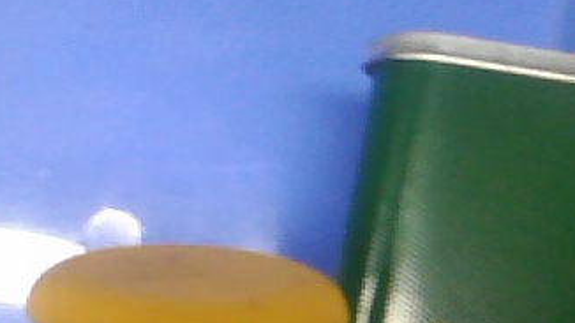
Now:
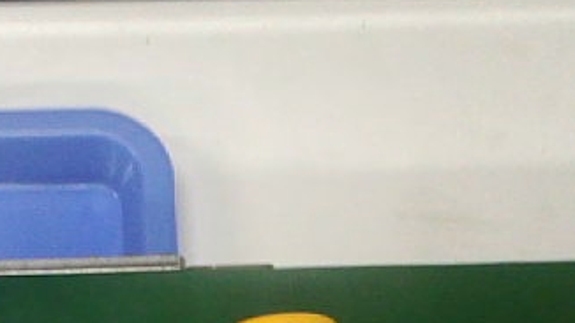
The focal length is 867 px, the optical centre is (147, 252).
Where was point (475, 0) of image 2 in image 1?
out of view
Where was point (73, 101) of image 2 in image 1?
out of view
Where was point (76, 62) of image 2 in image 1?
out of view
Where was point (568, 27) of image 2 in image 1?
out of view
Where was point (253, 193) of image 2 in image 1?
out of view
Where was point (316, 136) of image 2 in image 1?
out of view
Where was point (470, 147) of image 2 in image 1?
out of view
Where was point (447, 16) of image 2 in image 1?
out of view
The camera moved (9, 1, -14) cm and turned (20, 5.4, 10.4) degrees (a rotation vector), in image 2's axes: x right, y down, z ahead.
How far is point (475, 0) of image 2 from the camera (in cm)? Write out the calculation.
In image 1: out of view, so can't triangulate
Depth ≈ 42.9 cm
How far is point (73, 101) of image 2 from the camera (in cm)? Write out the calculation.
In image 1: out of view, so can't triangulate
Depth ≈ 40.6 cm
